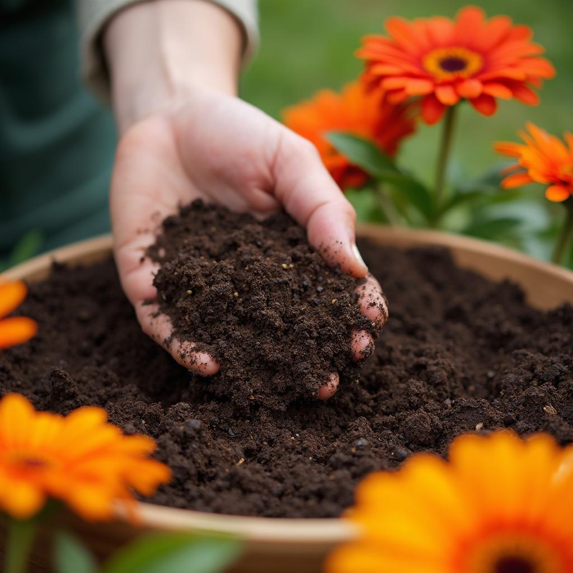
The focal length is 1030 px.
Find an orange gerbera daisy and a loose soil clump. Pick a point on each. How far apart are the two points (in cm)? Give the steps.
Orange gerbera daisy: pixel (455, 61), depth ≈ 46.3 cm
Loose soil clump: pixel (256, 304), depth ≈ 38.3 cm
Difference across the image ≈ 13.9 cm
Depth difference = 46.3 − 38.3 = 8.0 cm
Total distance = √(difference across the image² + depth difference²) = √(13.9² + 8.0²) = 16.0 cm
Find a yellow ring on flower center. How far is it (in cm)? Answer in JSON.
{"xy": [452, 62], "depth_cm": 46.2}
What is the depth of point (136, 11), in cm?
50.2
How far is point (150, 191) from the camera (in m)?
0.44
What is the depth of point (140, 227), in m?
0.43
